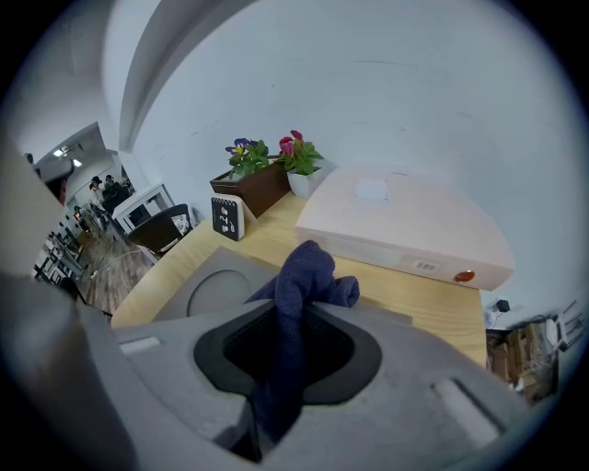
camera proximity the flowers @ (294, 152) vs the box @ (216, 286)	The box.
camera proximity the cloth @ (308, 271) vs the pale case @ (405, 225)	The cloth.
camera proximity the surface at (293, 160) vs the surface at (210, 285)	The surface at (210, 285).
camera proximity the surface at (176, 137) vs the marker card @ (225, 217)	The marker card @ (225, 217).
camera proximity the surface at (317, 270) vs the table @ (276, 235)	The surface at (317, 270).
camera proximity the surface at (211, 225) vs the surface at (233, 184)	The surface at (233, 184).
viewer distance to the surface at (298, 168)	29.6 centimeters.
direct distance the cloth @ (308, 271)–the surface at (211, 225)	31.7 centimeters.
